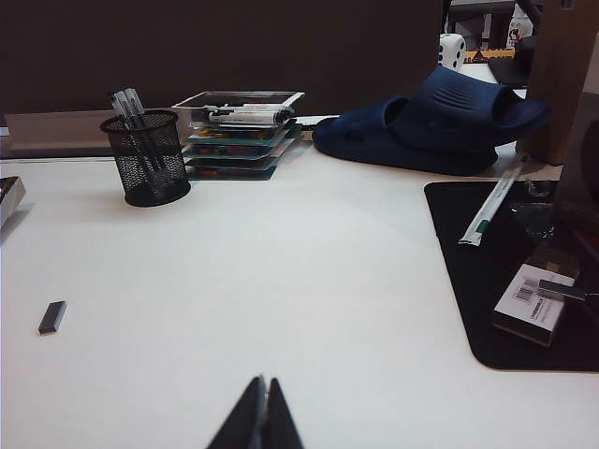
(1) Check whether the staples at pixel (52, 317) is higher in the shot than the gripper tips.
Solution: yes
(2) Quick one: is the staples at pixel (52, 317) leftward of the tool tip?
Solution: yes
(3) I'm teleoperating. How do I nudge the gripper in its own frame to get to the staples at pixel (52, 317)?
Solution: 20.3 cm left, then 16.9 cm down, then 19.3 cm forward
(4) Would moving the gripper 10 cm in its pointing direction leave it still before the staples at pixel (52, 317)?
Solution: yes
